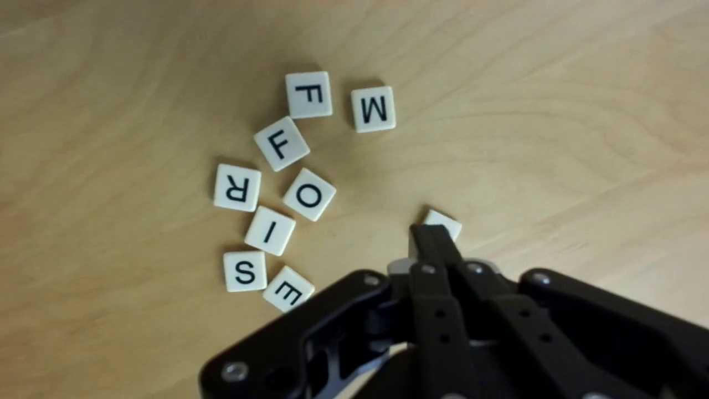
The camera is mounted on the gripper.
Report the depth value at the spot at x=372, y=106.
7.2 inches
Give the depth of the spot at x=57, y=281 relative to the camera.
7.2 inches
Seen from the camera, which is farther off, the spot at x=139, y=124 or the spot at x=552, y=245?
the spot at x=552, y=245
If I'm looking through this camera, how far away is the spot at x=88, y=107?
6.7 inches
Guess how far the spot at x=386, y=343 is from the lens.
4.9 inches
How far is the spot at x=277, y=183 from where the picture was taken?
7.4 inches
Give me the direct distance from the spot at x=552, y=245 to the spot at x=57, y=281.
9.5 inches
